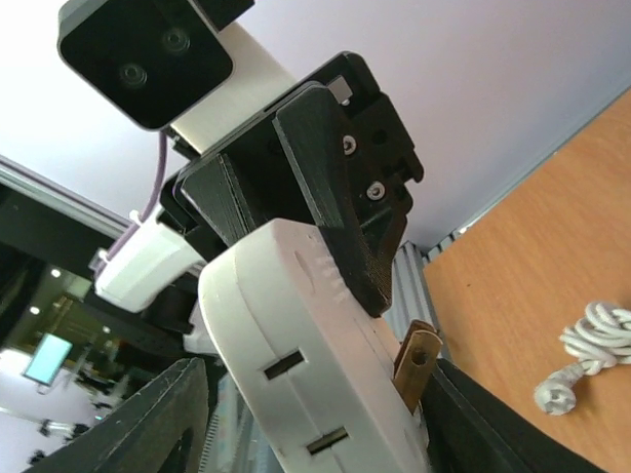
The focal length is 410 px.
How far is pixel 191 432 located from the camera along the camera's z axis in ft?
0.275

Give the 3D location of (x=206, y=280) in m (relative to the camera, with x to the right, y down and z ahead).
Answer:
(-0.018, 0.007, 0.068)

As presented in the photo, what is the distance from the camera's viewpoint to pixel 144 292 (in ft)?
1.312

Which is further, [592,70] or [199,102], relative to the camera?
[592,70]

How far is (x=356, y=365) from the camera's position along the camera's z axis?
0.221 ft

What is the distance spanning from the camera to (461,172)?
2.263ft

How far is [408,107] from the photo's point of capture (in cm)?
62.4

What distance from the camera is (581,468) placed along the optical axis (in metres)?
0.051

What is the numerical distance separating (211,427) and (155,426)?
1584 mm

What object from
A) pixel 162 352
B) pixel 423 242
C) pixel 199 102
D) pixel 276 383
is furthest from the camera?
pixel 423 242

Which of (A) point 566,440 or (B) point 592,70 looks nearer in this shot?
(A) point 566,440

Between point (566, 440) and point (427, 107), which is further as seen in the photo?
point (427, 107)

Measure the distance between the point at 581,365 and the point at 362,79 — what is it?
1.293 feet

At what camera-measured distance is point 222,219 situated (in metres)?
0.128

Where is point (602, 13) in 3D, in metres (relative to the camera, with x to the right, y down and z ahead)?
(0.385, -0.299, 0.541)

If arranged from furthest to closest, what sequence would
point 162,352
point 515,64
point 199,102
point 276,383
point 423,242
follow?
point 423,242 → point 515,64 → point 162,352 → point 199,102 → point 276,383

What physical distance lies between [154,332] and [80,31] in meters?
0.389

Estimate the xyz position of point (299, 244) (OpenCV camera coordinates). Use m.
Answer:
(-0.003, 0.002, 0.078)

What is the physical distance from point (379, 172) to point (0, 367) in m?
4.261

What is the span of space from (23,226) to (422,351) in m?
0.985

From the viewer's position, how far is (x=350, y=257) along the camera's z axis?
0.100 meters

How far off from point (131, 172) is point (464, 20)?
1.876 ft

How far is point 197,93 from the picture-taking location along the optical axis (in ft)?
0.469
